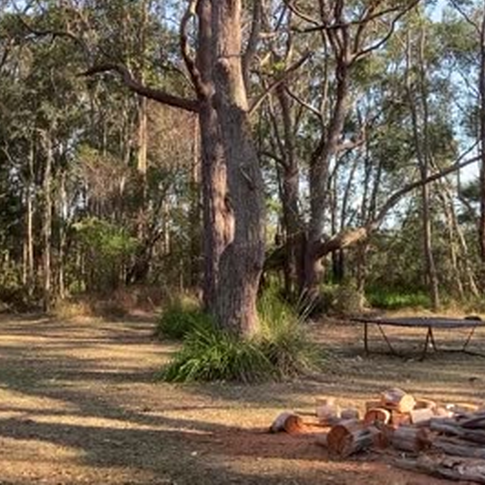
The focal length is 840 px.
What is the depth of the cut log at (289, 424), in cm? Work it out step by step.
Edges: (270, 425), (306, 426)
Real size ≈ 26.3 cm
Size in pixels = √((306 − 270)² + (426 − 425)²) = 36 px
Distance from the camera = focal length × real size / size in pixels = 840 × 26.3 / 36 = 613.7 cm
